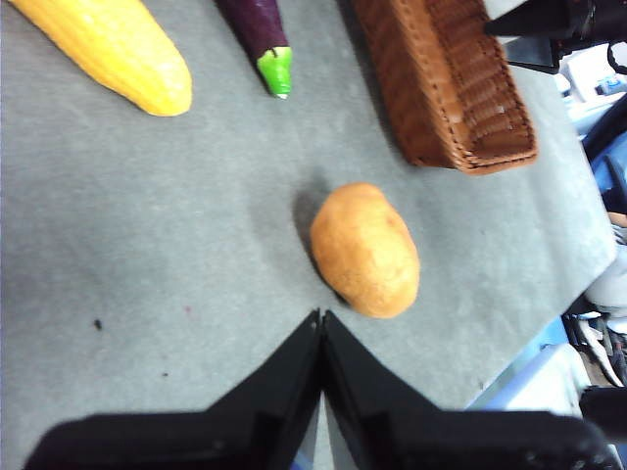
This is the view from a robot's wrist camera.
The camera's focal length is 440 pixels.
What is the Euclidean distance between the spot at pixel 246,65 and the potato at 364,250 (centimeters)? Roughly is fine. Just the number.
15
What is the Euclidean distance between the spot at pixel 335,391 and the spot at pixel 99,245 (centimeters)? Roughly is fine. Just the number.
16
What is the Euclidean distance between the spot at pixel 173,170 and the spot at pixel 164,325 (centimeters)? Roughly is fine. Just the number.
8
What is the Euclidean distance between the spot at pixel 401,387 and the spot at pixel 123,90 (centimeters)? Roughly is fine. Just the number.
21
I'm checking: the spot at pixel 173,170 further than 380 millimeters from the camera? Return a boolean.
false
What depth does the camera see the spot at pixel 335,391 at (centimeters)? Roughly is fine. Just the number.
10
